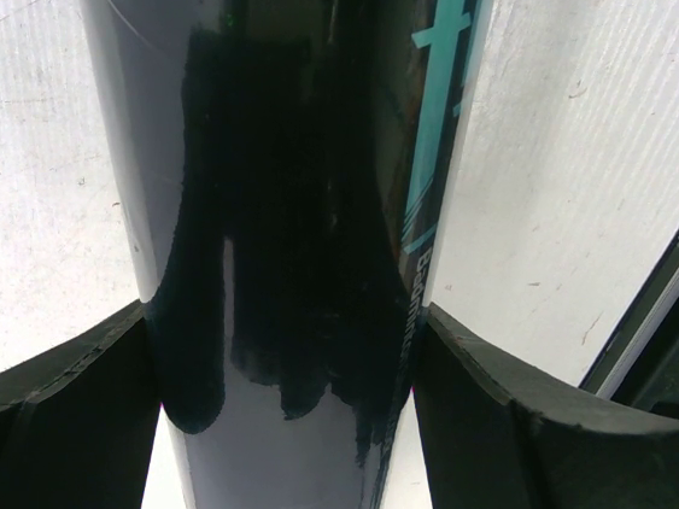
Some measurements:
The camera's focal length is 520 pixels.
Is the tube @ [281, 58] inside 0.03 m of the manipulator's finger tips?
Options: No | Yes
No
